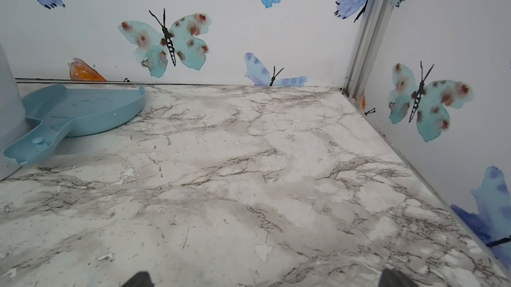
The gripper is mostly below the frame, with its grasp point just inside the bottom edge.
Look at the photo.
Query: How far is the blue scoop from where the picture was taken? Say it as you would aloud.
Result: three hundred twenty-eight millimetres
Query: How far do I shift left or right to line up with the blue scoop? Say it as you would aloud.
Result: two hundred seventy-one millimetres left
